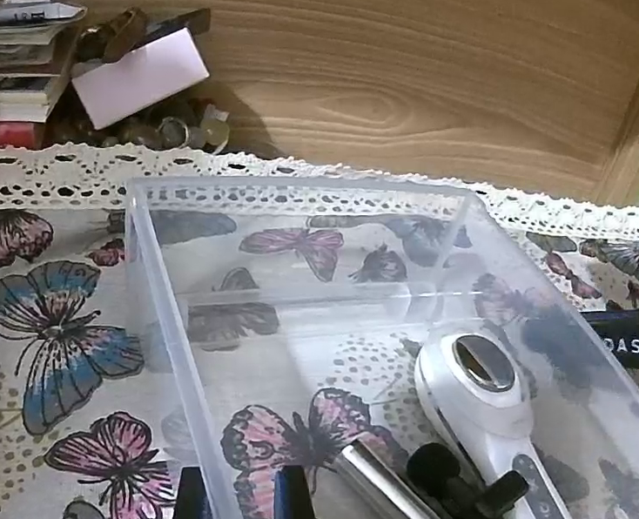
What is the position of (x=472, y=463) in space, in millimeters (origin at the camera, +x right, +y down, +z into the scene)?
(62, 77, 194)

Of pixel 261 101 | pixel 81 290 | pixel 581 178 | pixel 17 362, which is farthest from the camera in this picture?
pixel 581 178

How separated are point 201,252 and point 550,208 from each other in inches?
12.69

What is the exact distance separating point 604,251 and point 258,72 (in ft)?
1.052

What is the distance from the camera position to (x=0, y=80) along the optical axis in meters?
0.216

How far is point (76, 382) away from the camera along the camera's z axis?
19.6 centimetres

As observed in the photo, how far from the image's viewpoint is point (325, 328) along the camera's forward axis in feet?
0.851

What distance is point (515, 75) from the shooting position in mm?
432

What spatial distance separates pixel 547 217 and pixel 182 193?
1.087ft

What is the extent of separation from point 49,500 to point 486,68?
0.433m

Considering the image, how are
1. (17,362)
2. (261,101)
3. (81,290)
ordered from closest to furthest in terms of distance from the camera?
1. (17,362)
2. (81,290)
3. (261,101)

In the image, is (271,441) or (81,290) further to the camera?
(81,290)

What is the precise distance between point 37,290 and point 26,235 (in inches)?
1.50

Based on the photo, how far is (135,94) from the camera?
0.279m

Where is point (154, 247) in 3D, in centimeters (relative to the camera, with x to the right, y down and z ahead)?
(-5.1, -0.4, 16.2)

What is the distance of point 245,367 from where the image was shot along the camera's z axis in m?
0.227

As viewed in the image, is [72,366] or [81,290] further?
[81,290]

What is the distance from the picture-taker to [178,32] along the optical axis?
27.6cm

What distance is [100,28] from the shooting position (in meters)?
0.271

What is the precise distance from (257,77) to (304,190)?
0.197 meters

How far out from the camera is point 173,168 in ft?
0.919

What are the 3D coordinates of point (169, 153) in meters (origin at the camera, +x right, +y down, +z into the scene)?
(-0.079, -0.059, 0.279)

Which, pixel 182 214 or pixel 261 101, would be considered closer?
pixel 182 214
